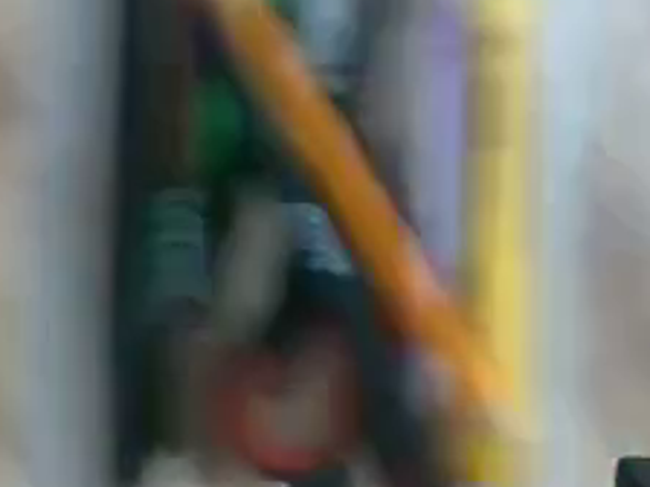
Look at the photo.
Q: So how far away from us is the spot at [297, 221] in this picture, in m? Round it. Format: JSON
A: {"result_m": 0.27}
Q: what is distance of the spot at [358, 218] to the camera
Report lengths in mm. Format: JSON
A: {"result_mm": 264}
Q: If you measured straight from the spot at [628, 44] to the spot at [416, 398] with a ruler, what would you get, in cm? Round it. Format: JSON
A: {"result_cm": 12}
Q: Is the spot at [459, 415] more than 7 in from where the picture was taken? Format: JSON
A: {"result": true}
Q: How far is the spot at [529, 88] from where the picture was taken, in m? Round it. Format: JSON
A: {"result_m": 0.27}
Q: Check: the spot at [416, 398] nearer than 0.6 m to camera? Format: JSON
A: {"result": true}
